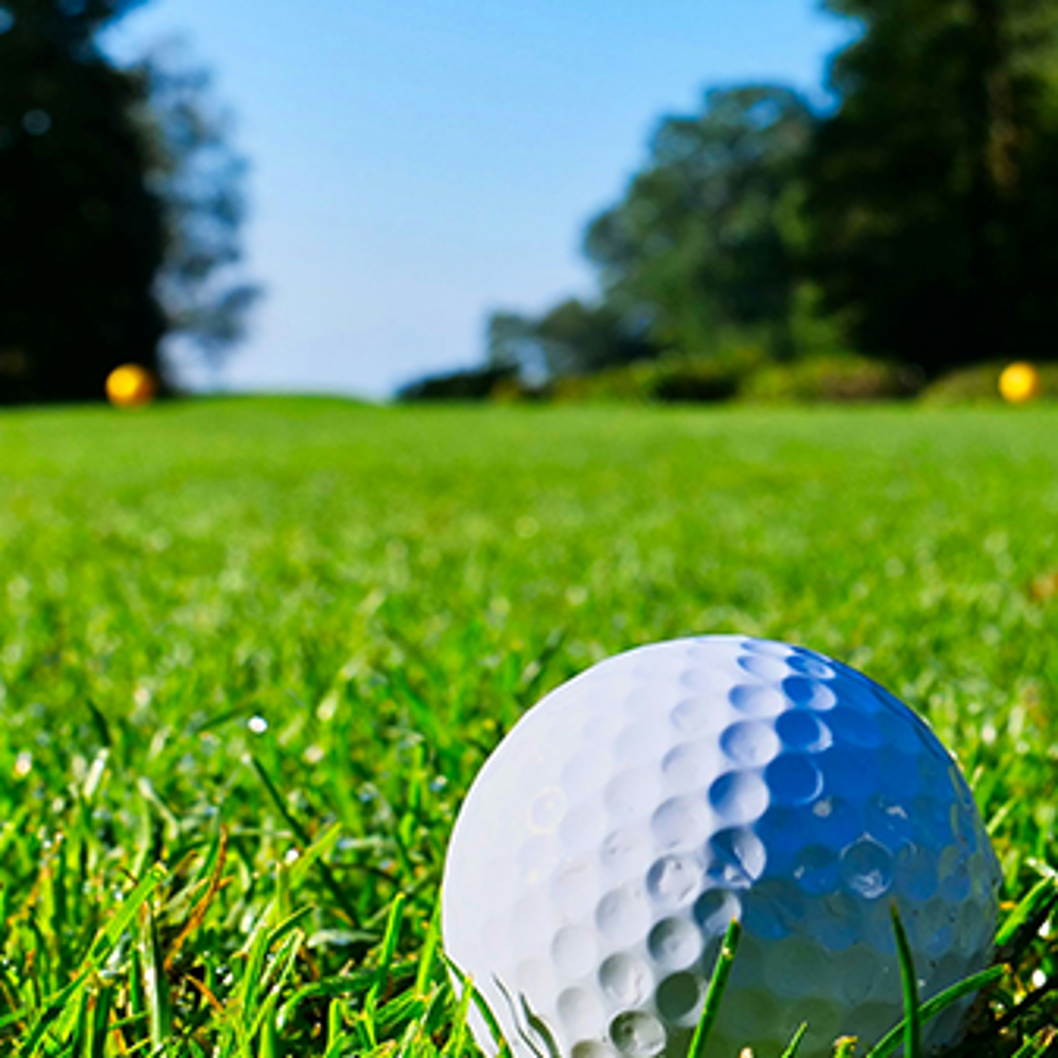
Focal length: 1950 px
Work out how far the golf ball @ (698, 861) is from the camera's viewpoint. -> Somewhere near 14.9 cm.
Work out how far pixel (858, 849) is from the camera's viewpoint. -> Somewhere near 15.0 cm.
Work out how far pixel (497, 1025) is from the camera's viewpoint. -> Somewhere near 15.1 cm.
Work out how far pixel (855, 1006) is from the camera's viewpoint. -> Somewhere near 14.8 cm.
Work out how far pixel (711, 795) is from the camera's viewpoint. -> Somewhere near 15.2 cm.
